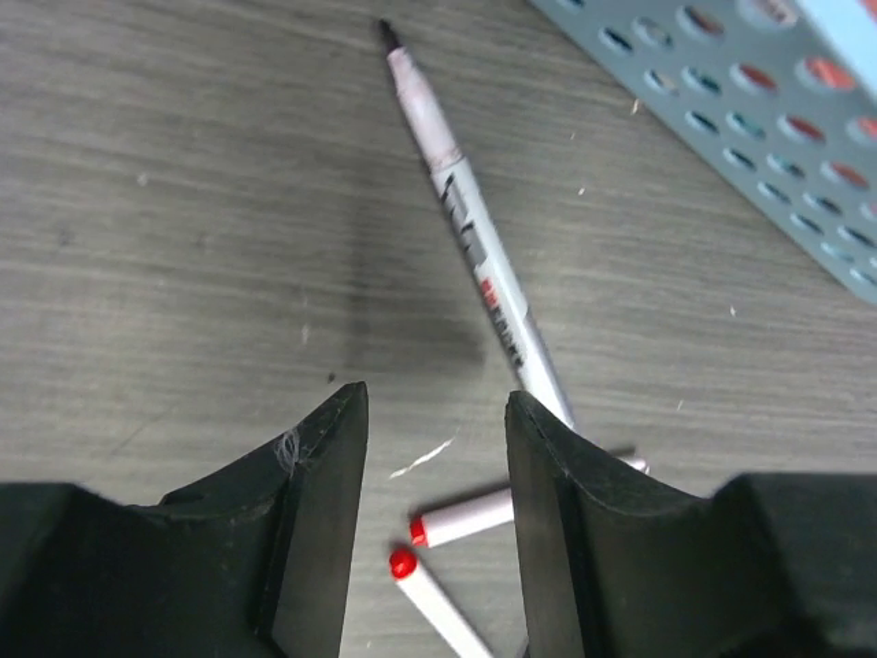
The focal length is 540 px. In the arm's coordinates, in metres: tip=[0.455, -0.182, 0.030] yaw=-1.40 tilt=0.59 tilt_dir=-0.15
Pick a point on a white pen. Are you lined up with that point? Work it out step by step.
White pen: at (433, 528)
Where the gripper would land: (422, 374)
Offset right in the image ≈ 0.003 m
Offset up in the image ≈ -0.052 m
Image right, in the arm's axes = (cos(yaw), sin(yaw)) = (cos(-1.40), sin(-1.40)) = (0.170, -0.985)
Image up, in the arm's axes = (-sin(yaw), cos(yaw)) = (0.985, 0.170)
Move = offset right × image right + offset up × image up = 0.003 × (0.170, -0.985) + (-0.052) × (0.985, 0.170) = (-0.051, -0.012) m
New position = tip + move = (0.455, -0.182) + (-0.051, -0.012) = (0.404, -0.194) m
Length of the move = √((-0.051)² + (-0.012)²) = 0.052 m
Lined up (within 0.02 m)? 0.052 ≥ 0.02, so no
